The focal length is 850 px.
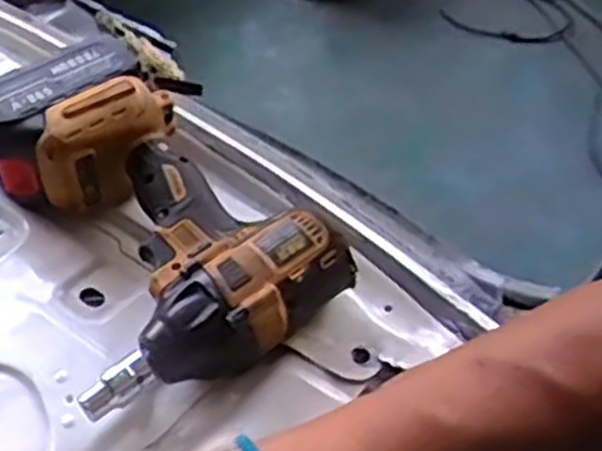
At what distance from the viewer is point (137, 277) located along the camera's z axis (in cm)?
51.2

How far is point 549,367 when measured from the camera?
27.3cm

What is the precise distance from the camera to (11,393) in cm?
45.6

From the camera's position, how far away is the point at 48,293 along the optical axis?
1.673 ft

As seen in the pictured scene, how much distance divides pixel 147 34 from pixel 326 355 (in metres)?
2.365

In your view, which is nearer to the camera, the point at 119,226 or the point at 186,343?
the point at 186,343

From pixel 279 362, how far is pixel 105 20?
2.363 m

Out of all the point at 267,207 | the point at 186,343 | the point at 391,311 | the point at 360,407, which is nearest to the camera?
the point at 360,407

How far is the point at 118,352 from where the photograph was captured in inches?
18.67

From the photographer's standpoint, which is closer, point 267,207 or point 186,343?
point 186,343

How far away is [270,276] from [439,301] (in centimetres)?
11.8

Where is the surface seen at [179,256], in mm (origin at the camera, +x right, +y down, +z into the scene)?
(-69, 18, 481)

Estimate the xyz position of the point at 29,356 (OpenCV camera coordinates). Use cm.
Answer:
(-15.4, 7.4, 47.5)

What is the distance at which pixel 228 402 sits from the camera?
462mm

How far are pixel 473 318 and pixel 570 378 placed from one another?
23.8cm

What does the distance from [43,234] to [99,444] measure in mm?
169

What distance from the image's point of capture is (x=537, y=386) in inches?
10.56

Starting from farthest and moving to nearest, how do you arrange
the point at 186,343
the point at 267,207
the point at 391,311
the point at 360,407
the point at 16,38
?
the point at 16,38 > the point at 267,207 > the point at 391,311 > the point at 186,343 > the point at 360,407

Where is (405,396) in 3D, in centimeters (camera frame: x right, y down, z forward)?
(3.2, 5.2, 26.1)

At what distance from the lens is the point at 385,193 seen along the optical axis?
2.779 meters

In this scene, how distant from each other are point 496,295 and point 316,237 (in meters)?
0.565

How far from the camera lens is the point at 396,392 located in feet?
0.860

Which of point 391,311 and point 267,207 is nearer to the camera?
point 391,311
